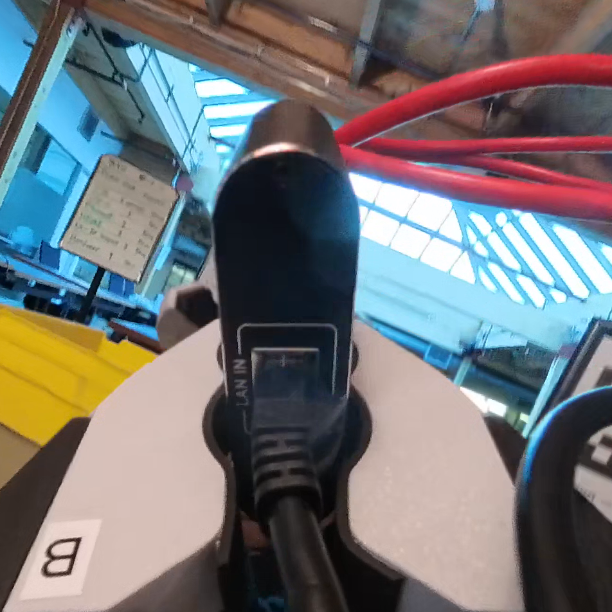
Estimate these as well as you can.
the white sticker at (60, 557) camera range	64 millimetres
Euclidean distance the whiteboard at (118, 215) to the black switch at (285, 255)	1629 millimetres
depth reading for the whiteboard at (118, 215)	1585 millimetres
